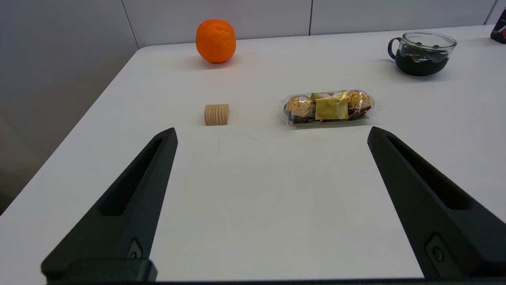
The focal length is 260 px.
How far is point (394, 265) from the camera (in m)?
0.20
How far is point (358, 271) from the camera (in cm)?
19.3
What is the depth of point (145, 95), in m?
0.41
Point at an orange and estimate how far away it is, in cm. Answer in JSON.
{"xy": [215, 38], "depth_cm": 44.3}
